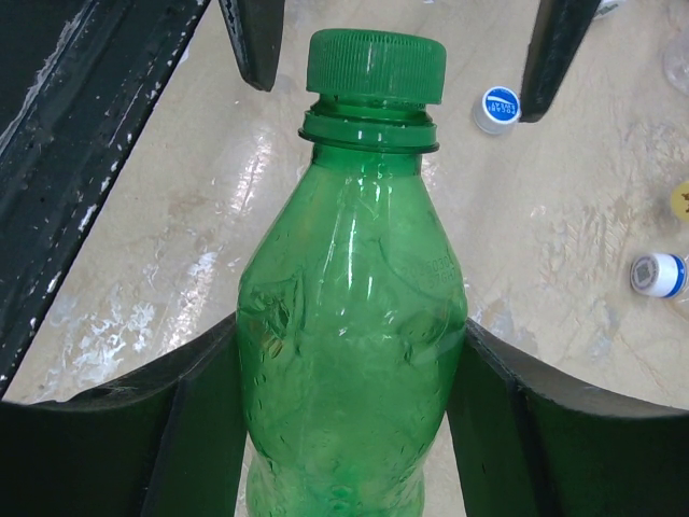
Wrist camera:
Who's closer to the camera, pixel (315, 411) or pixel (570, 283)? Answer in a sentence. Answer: It's pixel (315, 411).
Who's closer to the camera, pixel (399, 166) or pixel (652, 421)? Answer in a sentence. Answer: It's pixel (652, 421).
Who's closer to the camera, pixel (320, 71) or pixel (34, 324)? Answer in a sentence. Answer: It's pixel (320, 71).
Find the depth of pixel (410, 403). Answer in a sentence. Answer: Pixel (410, 403) sits about 10.1 cm away.
